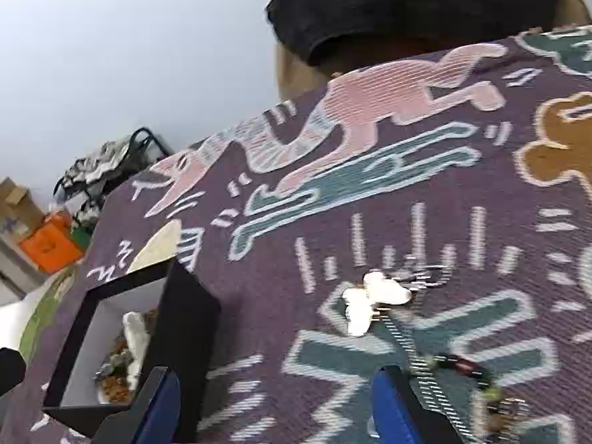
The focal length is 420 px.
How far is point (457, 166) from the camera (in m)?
0.293
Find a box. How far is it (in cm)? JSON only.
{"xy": [11, 209], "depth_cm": 217.5}
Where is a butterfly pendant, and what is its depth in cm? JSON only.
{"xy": [380, 291], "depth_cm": 24.1}
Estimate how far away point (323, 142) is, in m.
0.412
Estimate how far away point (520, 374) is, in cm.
17.7
